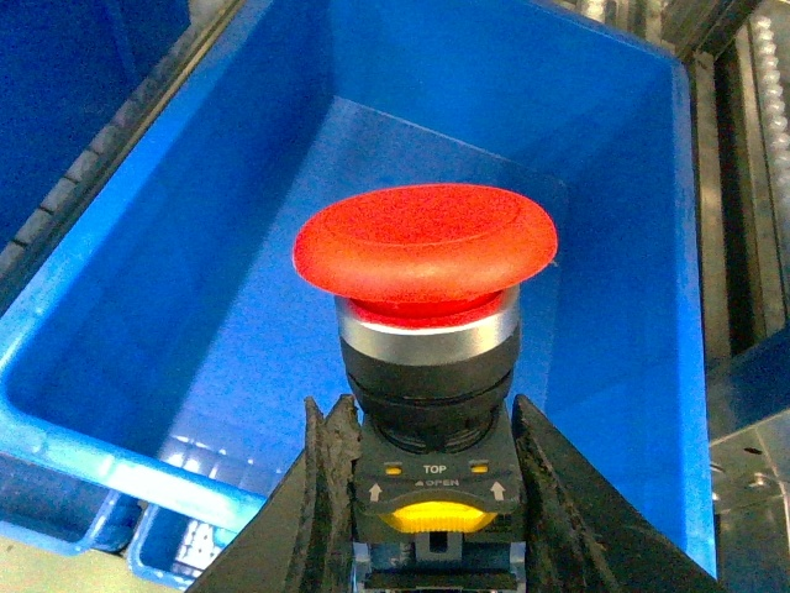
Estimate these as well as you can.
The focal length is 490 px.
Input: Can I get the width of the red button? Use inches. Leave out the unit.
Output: 1.6
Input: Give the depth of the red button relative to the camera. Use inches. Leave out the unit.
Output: 2.7
